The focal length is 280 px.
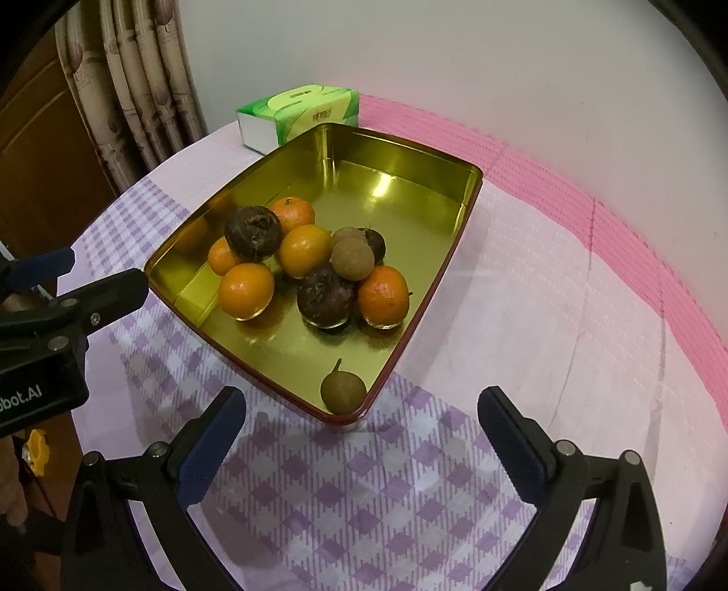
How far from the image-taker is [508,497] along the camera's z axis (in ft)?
0.425

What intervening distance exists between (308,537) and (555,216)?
383 mm

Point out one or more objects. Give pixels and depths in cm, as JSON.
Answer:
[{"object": "gold tin", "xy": [410, 191], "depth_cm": 26.1}, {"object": "worktop", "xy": [523, 318], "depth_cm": 19.5}]

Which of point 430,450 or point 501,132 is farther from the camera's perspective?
point 501,132

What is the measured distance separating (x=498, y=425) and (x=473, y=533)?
0.336 ft

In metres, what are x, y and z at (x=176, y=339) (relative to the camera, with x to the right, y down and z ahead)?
(-0.142, 0.024, 0.180)

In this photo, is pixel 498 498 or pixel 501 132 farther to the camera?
pixel 501 132

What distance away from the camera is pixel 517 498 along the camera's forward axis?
0.129 m

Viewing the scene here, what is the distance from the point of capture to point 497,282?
21.2 centimetres

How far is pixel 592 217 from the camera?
269 mm

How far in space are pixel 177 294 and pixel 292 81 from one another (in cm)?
59.2

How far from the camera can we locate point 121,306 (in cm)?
8.7

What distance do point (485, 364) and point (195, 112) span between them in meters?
1.219

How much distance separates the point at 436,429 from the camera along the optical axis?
0.153 metres

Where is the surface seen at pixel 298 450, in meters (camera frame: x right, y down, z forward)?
(-0.038, 0.083, 0.147)

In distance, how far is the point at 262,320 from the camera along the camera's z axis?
0.189 meters

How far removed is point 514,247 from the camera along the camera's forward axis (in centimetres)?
23.3

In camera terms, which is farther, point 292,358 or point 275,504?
point 292,358
